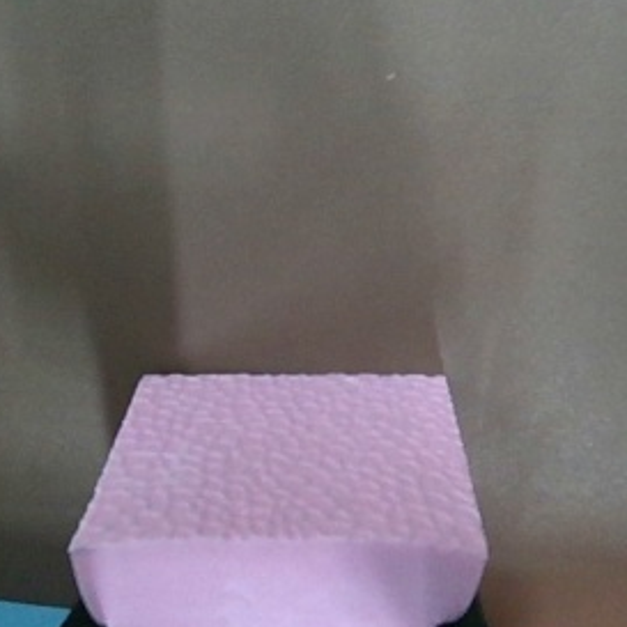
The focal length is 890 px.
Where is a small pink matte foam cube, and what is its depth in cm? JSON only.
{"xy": [276, 547], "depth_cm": 13.6}
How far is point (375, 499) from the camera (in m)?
0.146
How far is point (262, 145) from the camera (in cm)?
16.4
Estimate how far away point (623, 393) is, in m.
0.177
